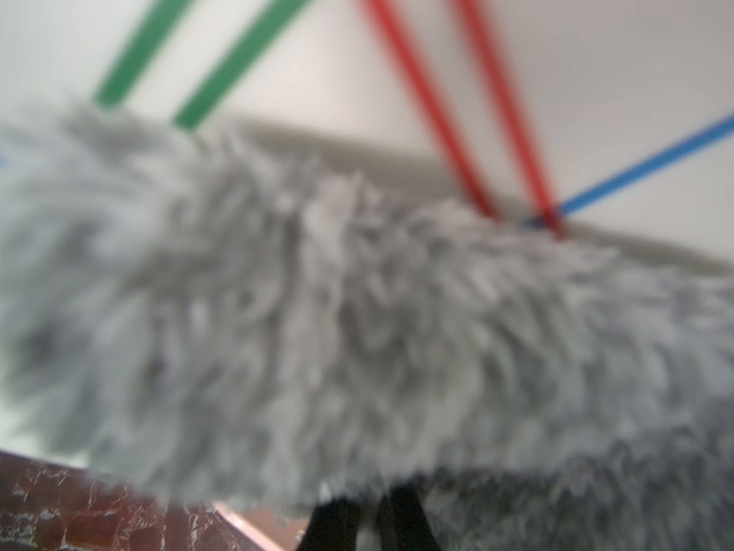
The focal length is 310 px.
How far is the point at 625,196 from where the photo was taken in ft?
0.198

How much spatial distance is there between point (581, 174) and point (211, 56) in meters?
0.069

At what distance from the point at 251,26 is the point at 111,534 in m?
0.357

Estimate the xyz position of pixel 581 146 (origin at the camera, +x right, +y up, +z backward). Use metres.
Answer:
(0.040, 0.022, -0.057)

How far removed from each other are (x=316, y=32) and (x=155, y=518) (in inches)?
13.09

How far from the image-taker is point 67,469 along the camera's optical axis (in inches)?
10.52

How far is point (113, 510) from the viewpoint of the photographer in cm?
25.3

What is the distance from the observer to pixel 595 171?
5.9 cm

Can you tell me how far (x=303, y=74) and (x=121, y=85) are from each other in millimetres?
33

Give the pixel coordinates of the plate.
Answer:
(647, 96)

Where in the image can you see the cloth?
(362,334)

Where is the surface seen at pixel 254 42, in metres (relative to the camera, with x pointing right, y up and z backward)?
(-0.018, 0.034, -0.048)

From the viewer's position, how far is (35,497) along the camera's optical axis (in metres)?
0.266

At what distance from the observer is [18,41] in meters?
0.052

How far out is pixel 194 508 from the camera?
0.243 meters

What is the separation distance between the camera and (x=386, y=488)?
71 millimetres
